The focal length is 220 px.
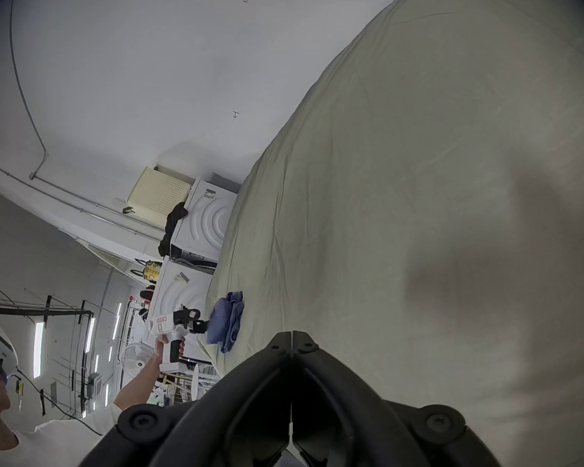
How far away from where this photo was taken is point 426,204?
17.3 centimetres

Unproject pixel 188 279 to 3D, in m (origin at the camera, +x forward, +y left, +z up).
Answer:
(1.245, 0.656, -0.287)

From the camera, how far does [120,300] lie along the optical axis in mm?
5502

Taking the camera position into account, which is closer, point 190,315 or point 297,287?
point 297,287

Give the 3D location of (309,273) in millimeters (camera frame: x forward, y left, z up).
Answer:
(315, -26, -59)

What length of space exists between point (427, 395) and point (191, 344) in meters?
1.361

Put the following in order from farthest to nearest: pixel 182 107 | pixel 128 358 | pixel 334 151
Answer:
pixel 128 358, pixel 182 107, pixel 334 151

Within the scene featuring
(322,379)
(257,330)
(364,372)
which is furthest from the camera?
(257,330)

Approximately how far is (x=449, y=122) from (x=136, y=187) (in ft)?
6.250

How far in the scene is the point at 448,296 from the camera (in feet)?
0.421

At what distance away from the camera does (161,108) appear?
107.7 centimetres

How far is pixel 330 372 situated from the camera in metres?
0.069

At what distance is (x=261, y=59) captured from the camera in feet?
2.621

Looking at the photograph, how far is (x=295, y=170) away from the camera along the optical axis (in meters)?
0.533

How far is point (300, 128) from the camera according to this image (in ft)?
2.209

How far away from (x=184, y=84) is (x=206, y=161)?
0.669 meters

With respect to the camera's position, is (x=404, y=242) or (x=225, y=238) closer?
(x=404, y=242)

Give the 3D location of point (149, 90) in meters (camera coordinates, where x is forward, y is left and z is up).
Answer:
(0.941, 0.868, 0.893)

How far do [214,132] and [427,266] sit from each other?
4.728 feet

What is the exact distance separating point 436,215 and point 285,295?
26.8 centimetres

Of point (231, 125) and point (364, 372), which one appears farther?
point (231, 125)

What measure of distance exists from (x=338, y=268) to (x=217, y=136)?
1.361 metres

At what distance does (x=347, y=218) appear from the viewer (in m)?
0.276
